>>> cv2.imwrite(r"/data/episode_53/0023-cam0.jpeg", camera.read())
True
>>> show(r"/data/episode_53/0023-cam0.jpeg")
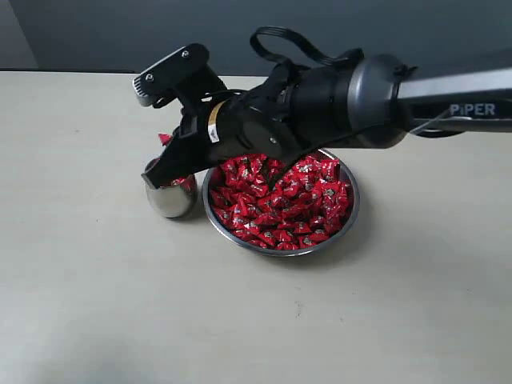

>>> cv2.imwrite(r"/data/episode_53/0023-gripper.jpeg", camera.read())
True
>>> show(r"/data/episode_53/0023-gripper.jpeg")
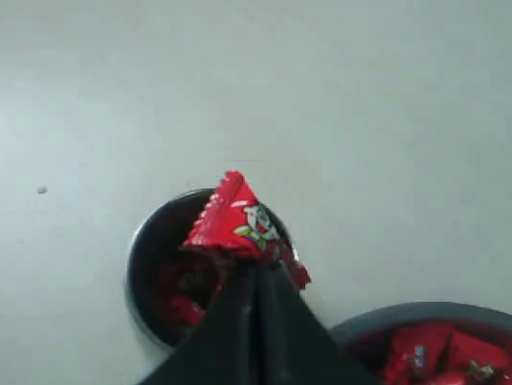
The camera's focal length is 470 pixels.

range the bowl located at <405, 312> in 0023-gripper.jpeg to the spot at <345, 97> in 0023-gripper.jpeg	15.4 centimetres.
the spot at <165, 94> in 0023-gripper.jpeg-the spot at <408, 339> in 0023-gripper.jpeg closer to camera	The spot at <408, 339> in 0023-gripper.jpeg.
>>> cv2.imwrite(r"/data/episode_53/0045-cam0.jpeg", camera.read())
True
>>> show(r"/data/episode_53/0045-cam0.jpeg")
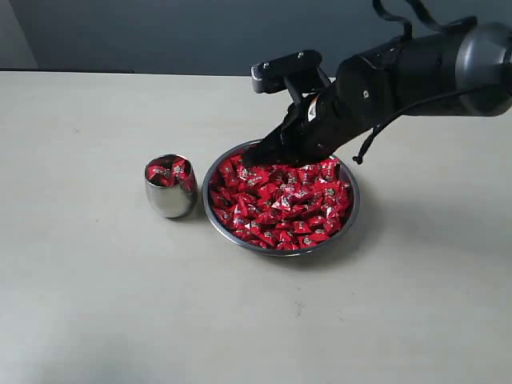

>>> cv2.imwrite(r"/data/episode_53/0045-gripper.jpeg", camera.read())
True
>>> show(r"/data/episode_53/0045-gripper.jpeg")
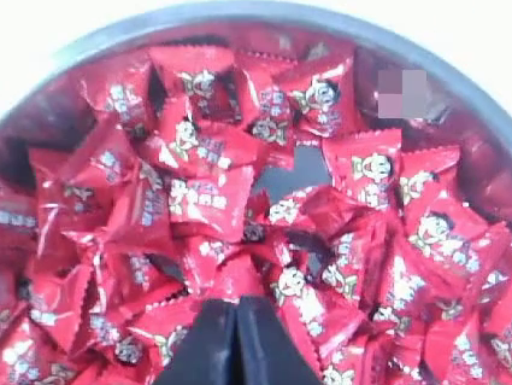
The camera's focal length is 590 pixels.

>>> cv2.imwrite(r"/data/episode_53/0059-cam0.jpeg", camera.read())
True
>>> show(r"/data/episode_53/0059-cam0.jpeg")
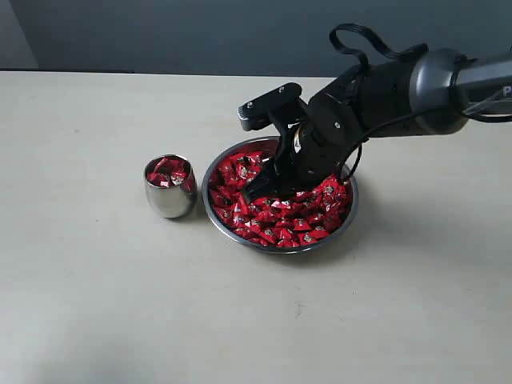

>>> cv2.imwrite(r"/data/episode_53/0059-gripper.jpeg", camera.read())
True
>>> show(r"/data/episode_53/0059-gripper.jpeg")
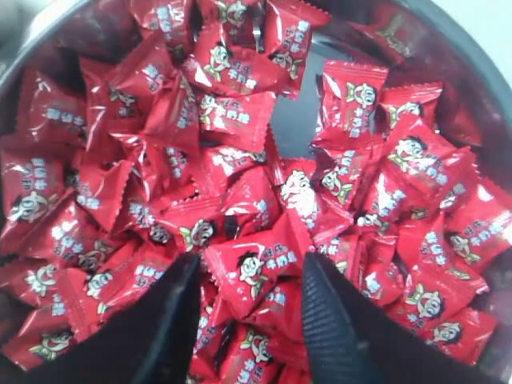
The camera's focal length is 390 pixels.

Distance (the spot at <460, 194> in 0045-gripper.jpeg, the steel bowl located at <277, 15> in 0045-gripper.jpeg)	9.4 centimetres.
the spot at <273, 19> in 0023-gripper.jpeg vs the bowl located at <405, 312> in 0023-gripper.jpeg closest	The bowl located at <405, 312> in 0023-gripper.jpeg.
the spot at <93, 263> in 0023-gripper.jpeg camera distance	24.8 centimetres.
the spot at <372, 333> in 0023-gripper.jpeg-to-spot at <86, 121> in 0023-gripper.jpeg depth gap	6.5 centimetres.
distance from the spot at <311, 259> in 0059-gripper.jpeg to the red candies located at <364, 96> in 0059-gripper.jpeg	9.3 centimetres.
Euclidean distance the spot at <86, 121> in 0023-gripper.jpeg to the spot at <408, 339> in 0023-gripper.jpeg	21.5 centimetres.
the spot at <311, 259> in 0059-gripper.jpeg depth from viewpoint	11.0 centimetres.
